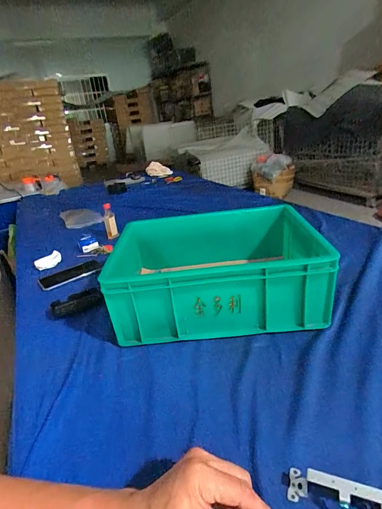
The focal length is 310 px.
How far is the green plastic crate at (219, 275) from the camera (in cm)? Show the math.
Endpoints: (99, 284), (339, 262)
Real size ≈ 51.3 cm
Size in pixels = √((339 − 99)² + (284 − 262)²) = 241 px
Depth = focal length × real size / size in pixels = 310 × 51.3 / 241 = 66.0 cm
